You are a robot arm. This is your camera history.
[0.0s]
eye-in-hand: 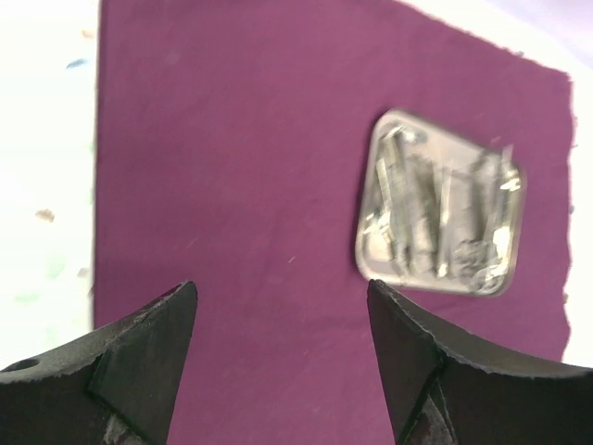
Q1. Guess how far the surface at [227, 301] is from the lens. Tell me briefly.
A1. Roughly 267 mm.

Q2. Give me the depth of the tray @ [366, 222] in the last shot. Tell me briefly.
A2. Maybe 330 mm.

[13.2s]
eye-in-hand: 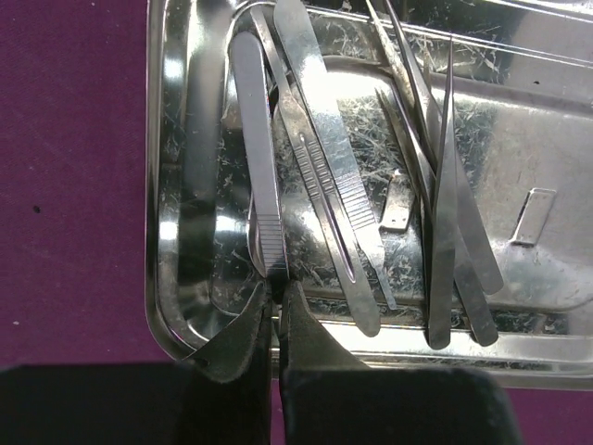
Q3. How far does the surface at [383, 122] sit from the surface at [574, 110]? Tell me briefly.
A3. I'd say 76 mm.

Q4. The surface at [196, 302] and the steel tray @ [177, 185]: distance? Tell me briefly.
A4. The distance is about 49 mm.

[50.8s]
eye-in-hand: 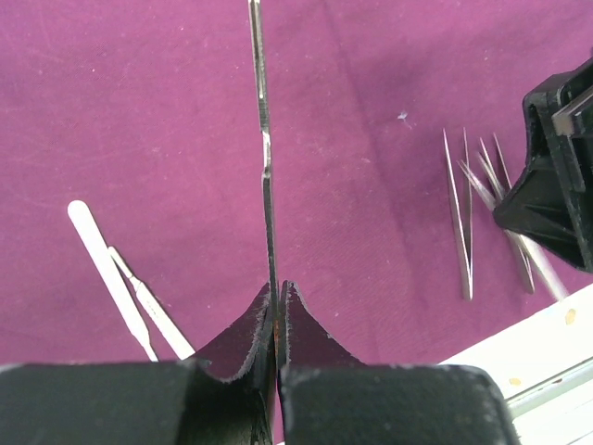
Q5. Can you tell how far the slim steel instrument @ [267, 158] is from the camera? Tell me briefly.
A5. About 240 mm.

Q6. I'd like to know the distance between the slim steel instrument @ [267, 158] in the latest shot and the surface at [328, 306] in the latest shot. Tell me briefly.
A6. roughly 113 mm

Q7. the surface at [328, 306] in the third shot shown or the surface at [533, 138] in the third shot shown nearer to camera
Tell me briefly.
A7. The surface at [533, 138] in the third shot shown is the nearer one.

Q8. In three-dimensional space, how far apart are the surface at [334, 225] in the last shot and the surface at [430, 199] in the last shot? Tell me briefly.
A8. Approximately 77 mm.

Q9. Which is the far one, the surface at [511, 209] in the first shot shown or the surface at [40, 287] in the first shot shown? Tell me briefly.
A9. the surface at [511, 209] in the first shot shown

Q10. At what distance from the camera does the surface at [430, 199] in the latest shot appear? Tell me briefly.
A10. About 271 mm from the camera.

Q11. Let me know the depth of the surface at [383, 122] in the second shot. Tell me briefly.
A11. Close to 131 mm.

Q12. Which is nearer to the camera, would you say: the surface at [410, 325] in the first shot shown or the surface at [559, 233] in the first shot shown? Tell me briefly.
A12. The surface at [410, 325] in the first shot shown is in front.

